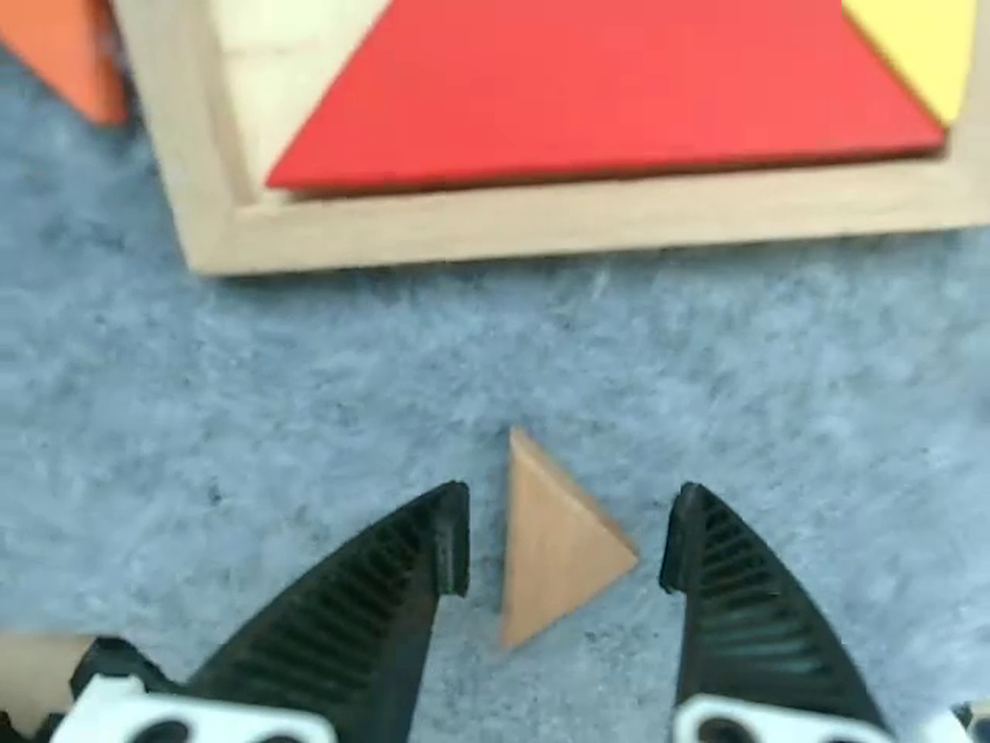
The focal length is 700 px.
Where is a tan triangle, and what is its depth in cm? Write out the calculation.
Location: (557, 542)
Edge pixels: (506, 538), (631, 543)
Size in the image = √((631 - 506)² + (543 - 538)²) = 125 px
Actual size ≈ 2.3 cm
Distance = focal length × actual size / size in the image = 700 × 2.3 / 125 = 12.9 cm
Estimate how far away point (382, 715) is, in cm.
8.1
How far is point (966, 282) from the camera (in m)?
0.113
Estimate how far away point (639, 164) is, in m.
0.099
